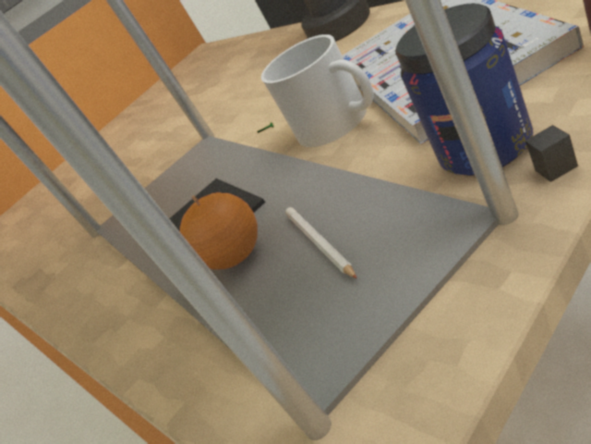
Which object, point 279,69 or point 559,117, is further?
point 279,69

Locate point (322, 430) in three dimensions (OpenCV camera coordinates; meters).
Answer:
(0.016, 0.121, 0.337)

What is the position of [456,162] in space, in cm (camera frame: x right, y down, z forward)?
(12.3, -4.5, 44.2)

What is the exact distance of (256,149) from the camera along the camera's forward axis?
0.67 meters

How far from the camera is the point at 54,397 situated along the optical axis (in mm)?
1632

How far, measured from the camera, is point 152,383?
17.85 inches

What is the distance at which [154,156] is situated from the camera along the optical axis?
833 mm

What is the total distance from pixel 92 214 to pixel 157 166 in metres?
0.11

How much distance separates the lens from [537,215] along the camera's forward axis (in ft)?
1.27

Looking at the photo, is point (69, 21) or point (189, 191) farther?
point (69, 21)

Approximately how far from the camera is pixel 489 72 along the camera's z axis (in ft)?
1.30

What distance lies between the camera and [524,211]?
0.40 m

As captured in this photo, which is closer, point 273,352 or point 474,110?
point 273,352

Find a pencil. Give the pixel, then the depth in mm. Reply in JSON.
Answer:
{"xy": [320, 242], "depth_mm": 459}

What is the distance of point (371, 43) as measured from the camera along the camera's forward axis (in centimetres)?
69.4

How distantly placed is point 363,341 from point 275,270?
125mm

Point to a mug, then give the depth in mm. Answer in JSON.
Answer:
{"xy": [318, 91], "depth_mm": 573}

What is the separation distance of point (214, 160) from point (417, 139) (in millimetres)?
273

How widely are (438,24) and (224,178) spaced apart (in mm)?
377
